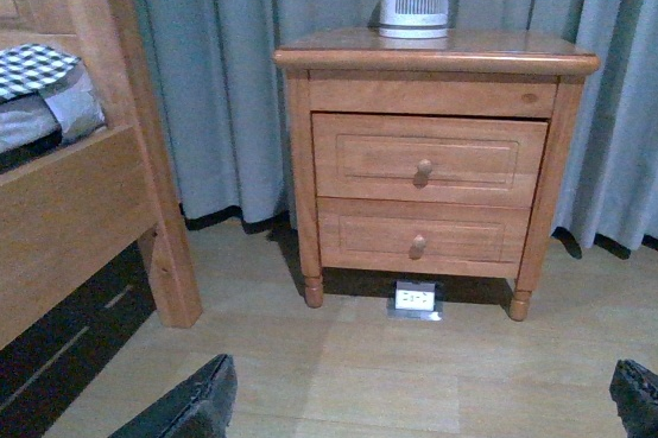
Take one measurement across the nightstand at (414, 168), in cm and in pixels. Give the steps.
Actual span ≈ 44.1 cm
Opposite edges: (293, 161), (560, 178)
Span in pixels = √((560 − 293)² + (178 − 161)²) = 268 px
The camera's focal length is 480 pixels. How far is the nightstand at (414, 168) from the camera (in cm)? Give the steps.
Depth = focal length × actual span ÷ span in pixels = 480 × 44.1 ÷ 268 = 79.0 cm
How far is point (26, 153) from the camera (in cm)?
57.9
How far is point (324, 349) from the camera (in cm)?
87.2
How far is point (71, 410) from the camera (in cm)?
74.1
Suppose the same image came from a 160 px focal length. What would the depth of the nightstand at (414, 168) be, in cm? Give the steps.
Depth = focal length × actual span ÷ span in pixels = 160 × 44.1 ÷ 268 = 26.3 cm
